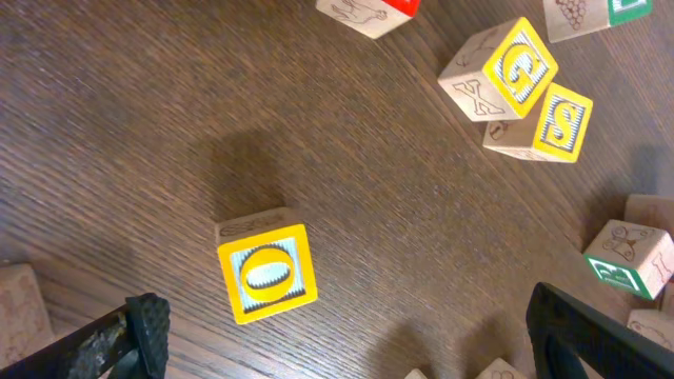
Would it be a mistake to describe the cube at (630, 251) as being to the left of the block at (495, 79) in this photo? yes
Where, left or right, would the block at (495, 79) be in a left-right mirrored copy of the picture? left
